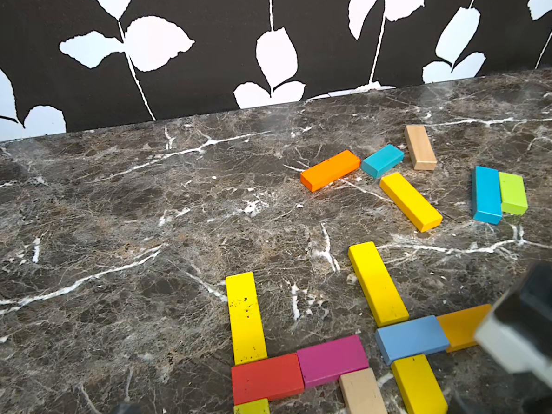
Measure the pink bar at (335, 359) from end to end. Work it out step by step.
True size ≈ 5.9 cm
Endpoints: (301, 370), (365, 351)
Apparent size = sqrt((365 - 301)^2 + (370 - 351)^2) = 67 px
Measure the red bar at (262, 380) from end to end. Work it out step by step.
True size ≈ 5.9 cm
Endpoints: (232, 386), (301, 373)
Apparent size = sqrt((301 - 232)^2 + (386 - 373)^2) = 70 px
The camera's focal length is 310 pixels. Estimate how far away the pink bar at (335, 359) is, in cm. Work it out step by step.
Distance from the camera = focal length * true size / apparent size = 310 * 5.9 / 67 = 27.3 cm
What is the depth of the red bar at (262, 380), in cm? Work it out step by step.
Distance from the camera = focal length * true size / apparent size = 310 * 5.9 / 70 = 26.1 cm
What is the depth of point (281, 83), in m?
0.604
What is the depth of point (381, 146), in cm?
50.1
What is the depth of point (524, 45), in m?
0.660
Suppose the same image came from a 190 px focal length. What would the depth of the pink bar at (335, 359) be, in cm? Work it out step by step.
Distance from the camera = focal length * true size / apparent size = 190 * 5.9 / 67 = 16.7 cm
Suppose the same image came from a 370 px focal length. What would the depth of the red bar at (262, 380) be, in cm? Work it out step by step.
Distance from the camera = focal length * true size / apparent size = 370 * 5.9 / 70 = 31.2 cm
